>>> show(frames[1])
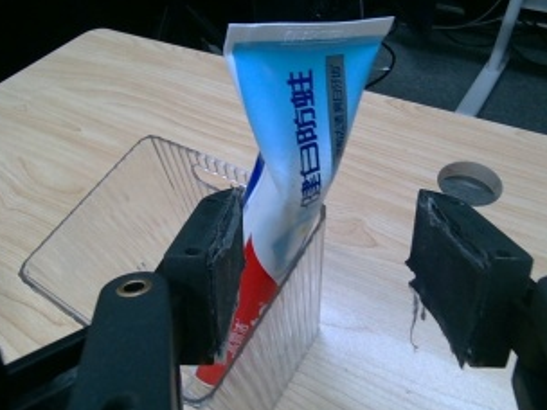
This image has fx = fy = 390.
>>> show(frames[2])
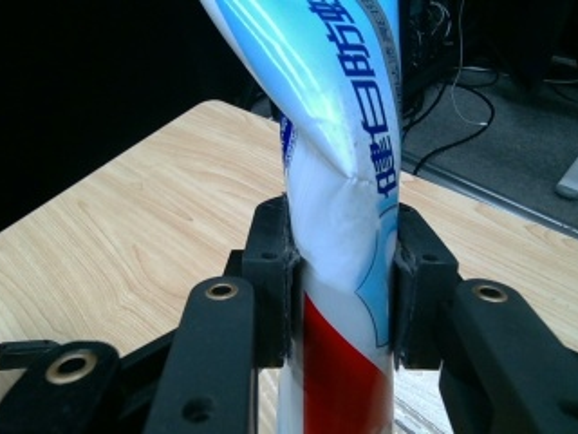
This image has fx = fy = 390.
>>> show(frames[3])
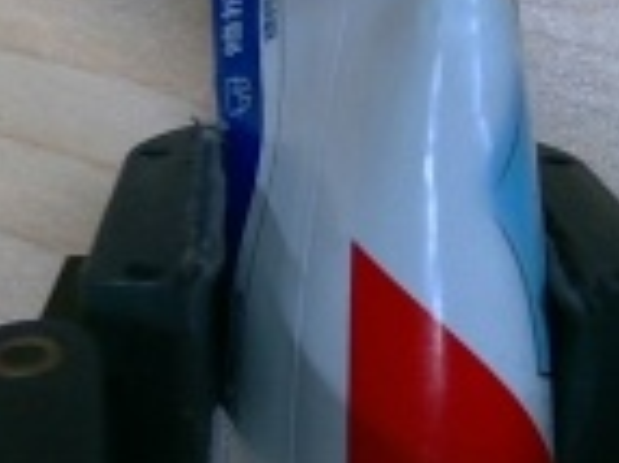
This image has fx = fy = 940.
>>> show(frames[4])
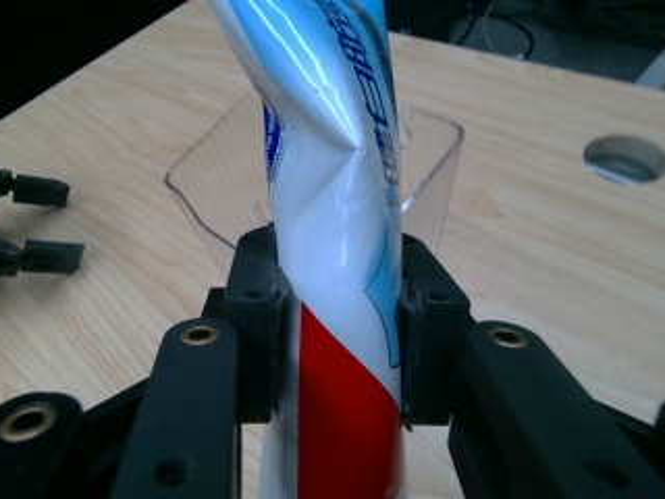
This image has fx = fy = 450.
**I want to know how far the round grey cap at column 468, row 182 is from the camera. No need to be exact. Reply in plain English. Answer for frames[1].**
The range from the camera to the round grey cap at column 468, row 182 is 32 centimetres.

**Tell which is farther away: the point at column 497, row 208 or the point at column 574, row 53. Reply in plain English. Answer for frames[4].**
As for the point at column 497, row 208 and the point at column 574, row 53, the farther away is the point at column 574, row 53.

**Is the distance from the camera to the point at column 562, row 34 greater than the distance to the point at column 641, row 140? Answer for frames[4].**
yes

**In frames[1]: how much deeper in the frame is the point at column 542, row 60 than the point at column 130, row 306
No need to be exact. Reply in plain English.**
Measured from the camera, the point at column 542, row 60 sits behind the point at column 130, row 306 by 138 centimetres.

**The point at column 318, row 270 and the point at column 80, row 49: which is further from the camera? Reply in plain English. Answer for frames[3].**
Of the point at column 318, row 270 and the point at column 80, row 49, the one sitting further away is the point at column 80, row 49.

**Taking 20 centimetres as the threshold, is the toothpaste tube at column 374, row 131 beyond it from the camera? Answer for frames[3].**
no

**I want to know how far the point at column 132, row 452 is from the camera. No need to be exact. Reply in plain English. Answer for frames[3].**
The point at column 132, row 452 is at a depth of 7 centimetres.

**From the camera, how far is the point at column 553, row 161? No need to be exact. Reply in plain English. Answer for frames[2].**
From the lens, the point at column 553, row 161 is about 125 centimetres away.

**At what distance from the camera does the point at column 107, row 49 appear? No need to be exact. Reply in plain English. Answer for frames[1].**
Looking through the camera, the point at column 107, row 49 is about 53 centimetres away.

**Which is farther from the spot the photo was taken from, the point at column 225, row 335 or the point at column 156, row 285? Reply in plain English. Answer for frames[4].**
Of the point at column 225, row 335 and the point at column 156, row 285, the one with the larger depth is the point at column 156, row 285.

